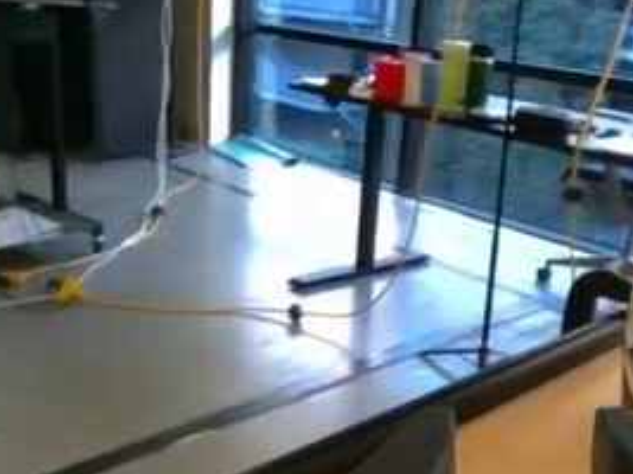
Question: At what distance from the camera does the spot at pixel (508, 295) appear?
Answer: 3.010 meters

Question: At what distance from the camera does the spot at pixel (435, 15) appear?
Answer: 4.006 meters

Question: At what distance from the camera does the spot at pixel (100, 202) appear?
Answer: 3.913 meters

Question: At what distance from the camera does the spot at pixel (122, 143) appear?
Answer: 4.470 meters

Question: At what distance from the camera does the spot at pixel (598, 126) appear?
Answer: 2.358 meters

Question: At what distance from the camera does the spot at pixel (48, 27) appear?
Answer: 3.098 meters

